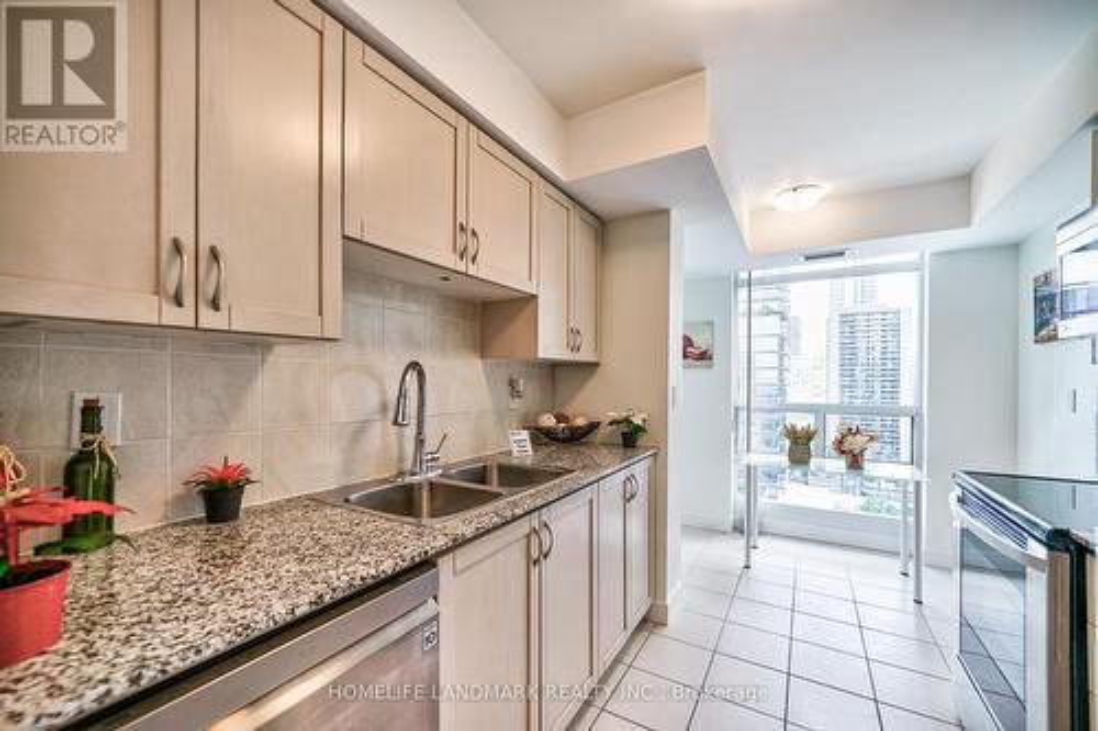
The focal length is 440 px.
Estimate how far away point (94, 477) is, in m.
0.931
